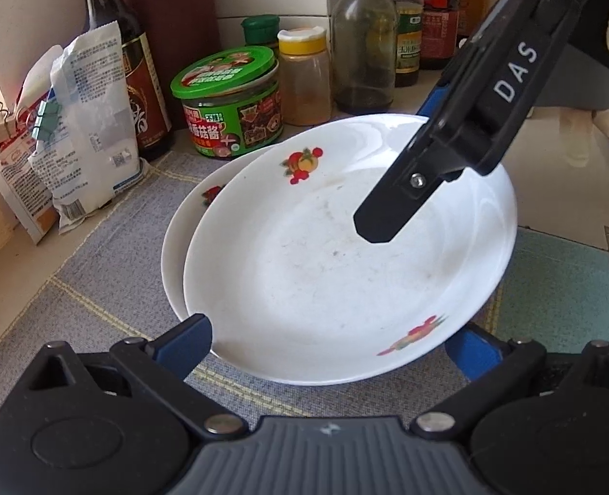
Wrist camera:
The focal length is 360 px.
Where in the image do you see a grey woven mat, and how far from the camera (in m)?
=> (91,275), 0.25 metres
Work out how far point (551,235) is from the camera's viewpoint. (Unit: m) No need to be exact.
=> 0.24 metres, roughly.
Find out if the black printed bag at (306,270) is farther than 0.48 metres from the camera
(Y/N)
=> The camera can't see the black printed bag from here.
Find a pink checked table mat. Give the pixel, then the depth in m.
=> I can't spot any pink checked table mat.
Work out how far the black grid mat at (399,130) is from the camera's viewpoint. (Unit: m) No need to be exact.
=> I can't answer that: there isn't a black grid mat in the photo.
